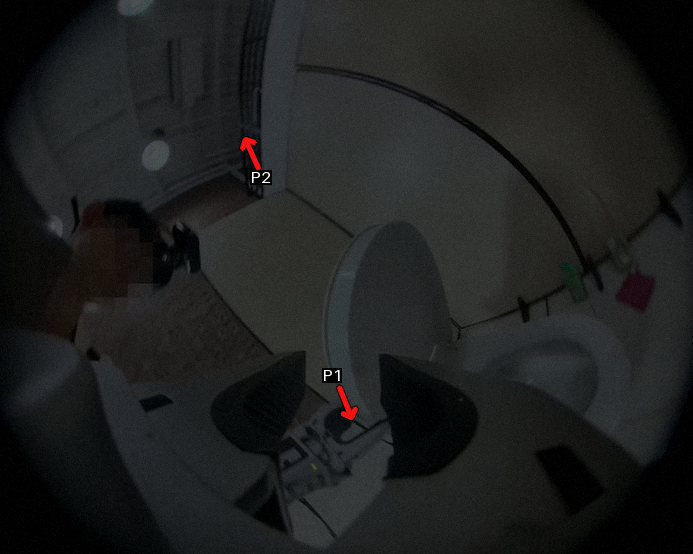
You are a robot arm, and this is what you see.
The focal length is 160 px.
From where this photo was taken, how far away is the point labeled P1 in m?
Roughly 0.240 meters from the viewpoint.

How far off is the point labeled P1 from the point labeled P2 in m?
Roughly 3.655 meters in a straight line.

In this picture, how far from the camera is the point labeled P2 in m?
The camera is 2.133 meters from the point labeled P2.

